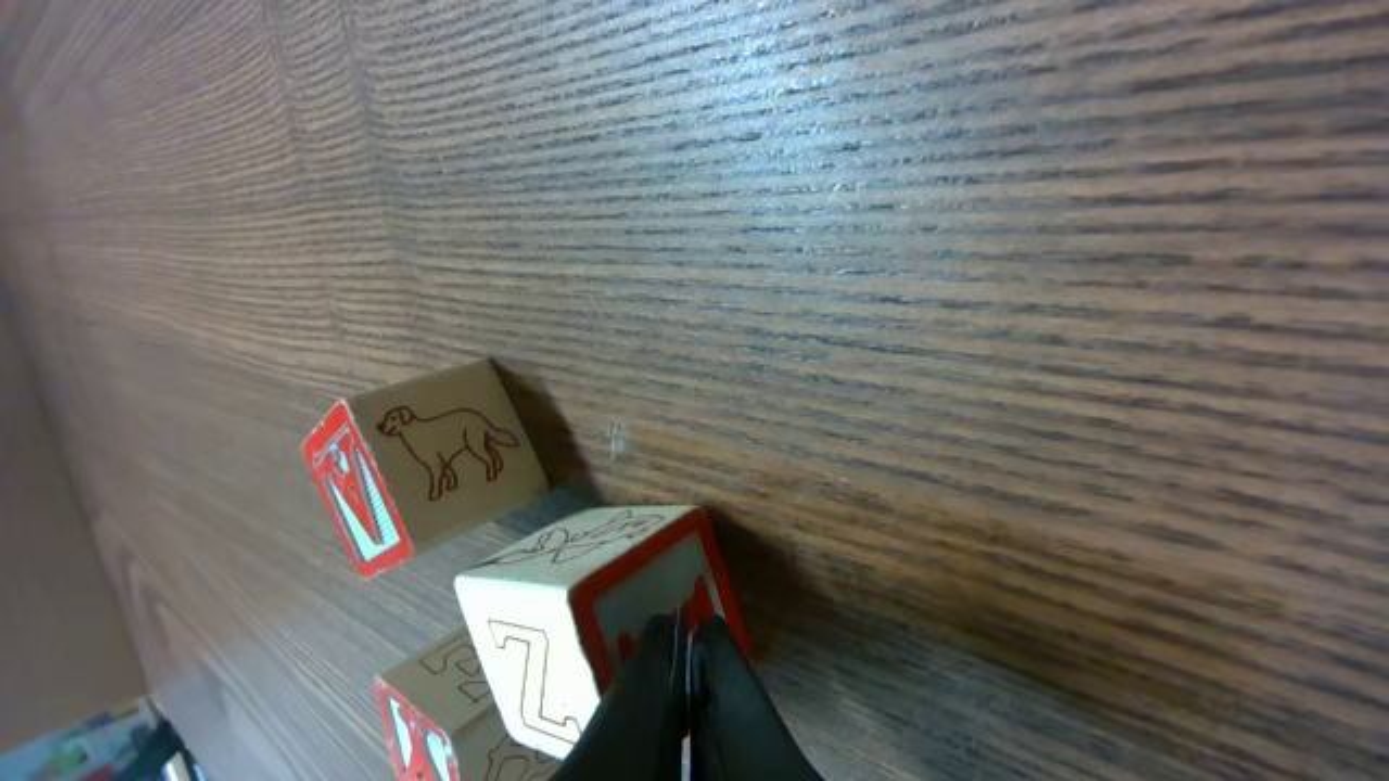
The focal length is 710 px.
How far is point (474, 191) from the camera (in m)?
0.127
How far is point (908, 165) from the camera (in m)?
0.076
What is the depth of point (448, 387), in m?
0.128
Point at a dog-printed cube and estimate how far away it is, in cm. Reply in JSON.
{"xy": [422, 463], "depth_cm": 12.0}
